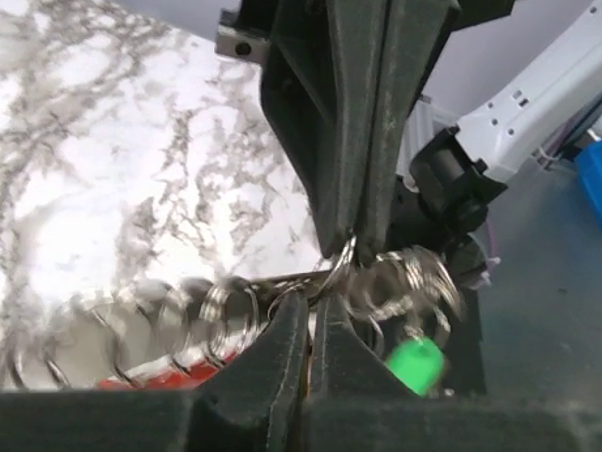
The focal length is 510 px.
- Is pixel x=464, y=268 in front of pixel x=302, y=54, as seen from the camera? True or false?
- False.
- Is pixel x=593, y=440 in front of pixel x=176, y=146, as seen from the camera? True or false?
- True.
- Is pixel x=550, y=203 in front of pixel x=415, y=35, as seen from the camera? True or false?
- False.
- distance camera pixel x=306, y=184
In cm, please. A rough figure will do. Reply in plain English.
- Somewhere near 16 centimetres.
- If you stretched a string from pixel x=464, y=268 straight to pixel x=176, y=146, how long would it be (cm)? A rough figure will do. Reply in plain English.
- I get 35 centimetres.
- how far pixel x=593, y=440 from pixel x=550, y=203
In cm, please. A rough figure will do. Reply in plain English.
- roughly 80 centimetres
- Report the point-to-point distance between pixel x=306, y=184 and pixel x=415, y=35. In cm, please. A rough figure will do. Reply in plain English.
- Best guess: 5 centimetres.
